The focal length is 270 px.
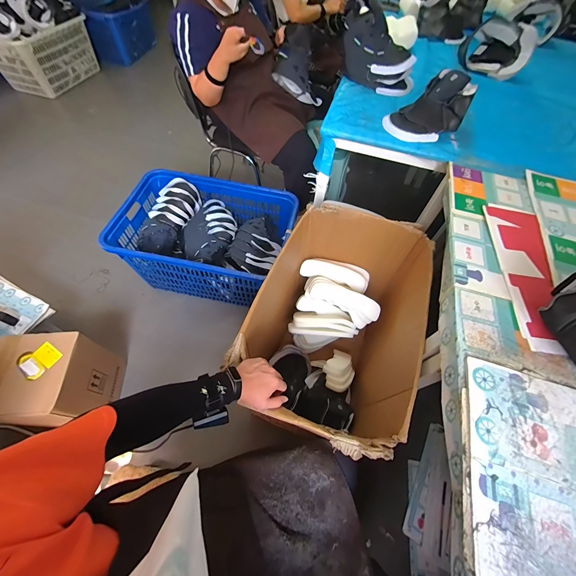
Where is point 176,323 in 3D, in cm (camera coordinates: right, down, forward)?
(-54.9, 17.5, 132.8)

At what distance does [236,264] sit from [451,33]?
173.2 centimetres

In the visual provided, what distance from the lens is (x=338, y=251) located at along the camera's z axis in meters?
1.104

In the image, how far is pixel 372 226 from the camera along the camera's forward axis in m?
0.956

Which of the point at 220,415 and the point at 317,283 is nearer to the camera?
the point at 220,415

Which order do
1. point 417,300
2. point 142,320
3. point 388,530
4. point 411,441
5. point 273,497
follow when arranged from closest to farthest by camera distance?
point 273,497 < point 417,300 < point 388,530 < point 411,441 < point 142,320

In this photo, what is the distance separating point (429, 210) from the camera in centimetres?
96.4

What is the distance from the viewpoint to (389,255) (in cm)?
103.0

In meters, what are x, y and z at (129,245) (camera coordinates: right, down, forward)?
(-0.714, -0.191, 1.208)

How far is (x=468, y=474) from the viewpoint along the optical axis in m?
0.408

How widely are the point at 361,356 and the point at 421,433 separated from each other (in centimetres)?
39.1

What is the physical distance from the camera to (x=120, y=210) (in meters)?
1.154

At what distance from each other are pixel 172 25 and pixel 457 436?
158.7 cm

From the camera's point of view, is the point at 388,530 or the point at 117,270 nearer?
the point at 388,530

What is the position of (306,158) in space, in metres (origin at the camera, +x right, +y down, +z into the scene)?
(0.090, -0.635, 1.316)

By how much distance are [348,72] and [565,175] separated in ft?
2.707

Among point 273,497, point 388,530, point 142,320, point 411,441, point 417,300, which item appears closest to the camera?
point 273,497

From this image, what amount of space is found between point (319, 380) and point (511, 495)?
2.346 feet

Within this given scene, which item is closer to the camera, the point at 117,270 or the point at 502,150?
the point at 502,150

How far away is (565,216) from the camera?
733mm

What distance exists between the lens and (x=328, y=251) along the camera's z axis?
110.9 cm

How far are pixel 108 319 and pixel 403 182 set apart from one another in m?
2.116

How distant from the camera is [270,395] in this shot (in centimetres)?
59.2
